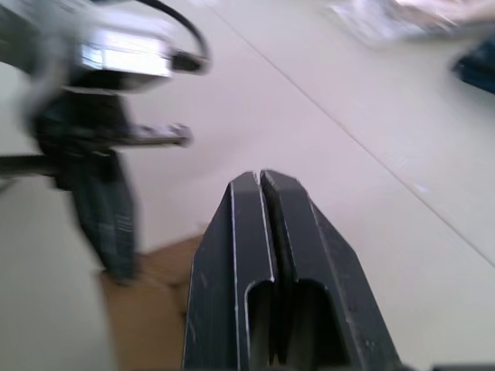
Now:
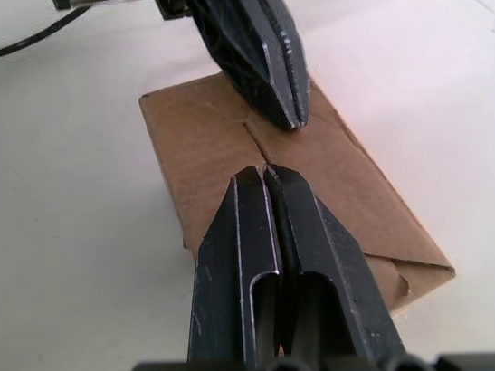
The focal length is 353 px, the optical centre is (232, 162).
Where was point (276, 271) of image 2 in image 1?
on the gripper
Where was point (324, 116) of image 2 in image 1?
hidden
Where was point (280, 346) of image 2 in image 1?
on the gripper
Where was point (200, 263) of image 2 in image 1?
on the gripper
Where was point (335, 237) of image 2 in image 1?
on the gripper
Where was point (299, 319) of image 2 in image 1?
on the gripper
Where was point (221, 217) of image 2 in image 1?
on the gripper
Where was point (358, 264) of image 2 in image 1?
on the gripper
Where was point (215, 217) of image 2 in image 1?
on the gripper
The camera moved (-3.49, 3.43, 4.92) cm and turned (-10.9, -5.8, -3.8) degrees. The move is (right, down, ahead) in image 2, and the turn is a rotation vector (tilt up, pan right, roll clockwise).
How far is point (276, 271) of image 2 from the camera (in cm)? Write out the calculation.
In image 1: it moves with the camera, so can't triangulate
Depth ≈ 6.0 cm
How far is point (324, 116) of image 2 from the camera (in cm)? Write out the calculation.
In image 1: hidden, so can't triangulate
Depth ≈ 12.8 cm
